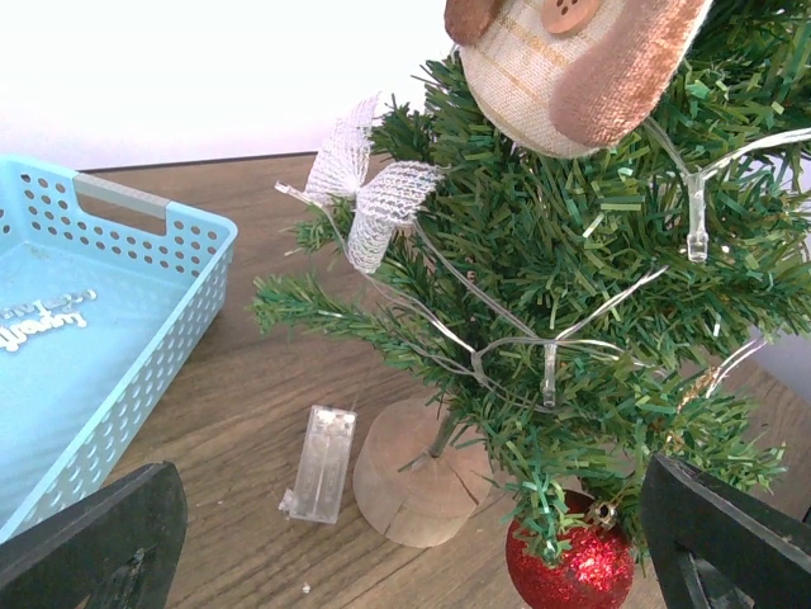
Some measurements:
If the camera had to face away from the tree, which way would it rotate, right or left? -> Left
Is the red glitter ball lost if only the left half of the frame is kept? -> Yes
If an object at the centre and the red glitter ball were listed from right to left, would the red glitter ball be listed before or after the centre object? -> Before
